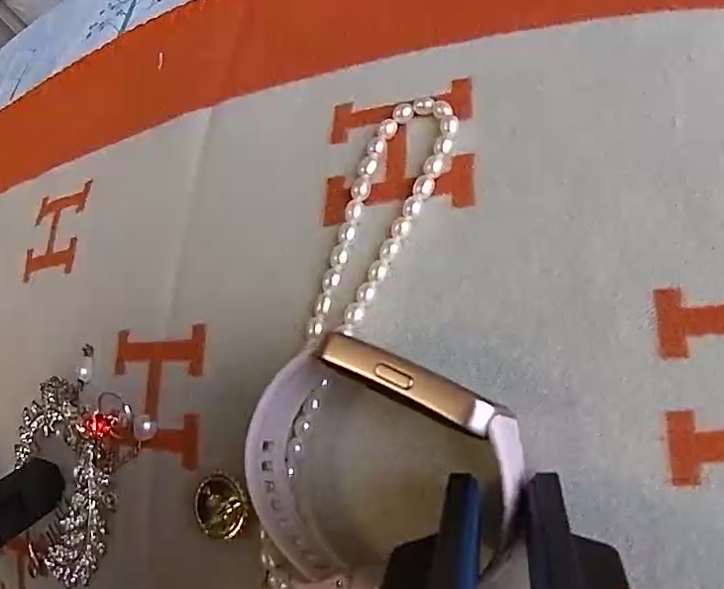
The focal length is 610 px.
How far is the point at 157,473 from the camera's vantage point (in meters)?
0.177

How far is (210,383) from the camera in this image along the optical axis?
17.7 cm

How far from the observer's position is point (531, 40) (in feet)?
0.536

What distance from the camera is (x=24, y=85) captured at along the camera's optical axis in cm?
35.2

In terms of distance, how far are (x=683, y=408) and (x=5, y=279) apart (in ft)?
0.971

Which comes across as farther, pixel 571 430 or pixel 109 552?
pixel 109 552

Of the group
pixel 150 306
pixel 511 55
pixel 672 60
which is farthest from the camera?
pixel 150 306

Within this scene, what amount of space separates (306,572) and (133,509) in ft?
0.252

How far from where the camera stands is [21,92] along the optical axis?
349mm

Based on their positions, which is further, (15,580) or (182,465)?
(15,580)

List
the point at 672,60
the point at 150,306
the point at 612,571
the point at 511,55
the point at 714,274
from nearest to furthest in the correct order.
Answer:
the point at 612,571 < the point at 714,274 < the point at 672,60 < the point at 511,55 < the point at 150,306

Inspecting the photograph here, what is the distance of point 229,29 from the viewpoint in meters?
0.239

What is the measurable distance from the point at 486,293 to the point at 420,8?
0.353 ft

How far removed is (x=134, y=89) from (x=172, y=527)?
193 millimetres

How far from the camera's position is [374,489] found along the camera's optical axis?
0.463 feet

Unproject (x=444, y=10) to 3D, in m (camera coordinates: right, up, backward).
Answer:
(0.023, 0.094, -0.184)

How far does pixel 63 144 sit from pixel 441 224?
0.224 meters

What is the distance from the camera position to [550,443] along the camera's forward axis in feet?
0.409

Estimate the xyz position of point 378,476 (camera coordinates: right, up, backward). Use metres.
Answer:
(0.003, -0.043, -0.142)

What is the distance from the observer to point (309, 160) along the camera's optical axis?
186 millimetres

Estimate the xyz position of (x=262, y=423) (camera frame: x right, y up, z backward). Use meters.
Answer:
(-0.025, -0.031, -0.146)

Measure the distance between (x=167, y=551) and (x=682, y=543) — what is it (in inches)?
5.64

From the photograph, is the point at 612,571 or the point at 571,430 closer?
the point at 612,571
